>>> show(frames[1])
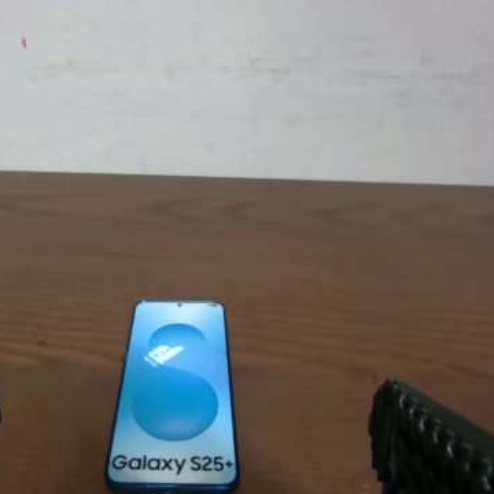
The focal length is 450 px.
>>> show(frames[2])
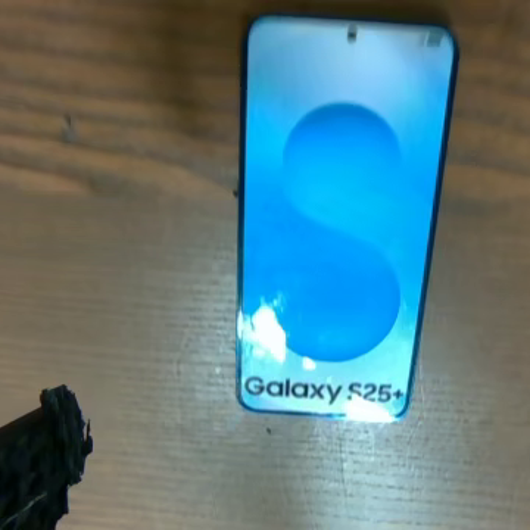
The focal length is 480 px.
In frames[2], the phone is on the right.
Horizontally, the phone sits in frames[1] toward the left.
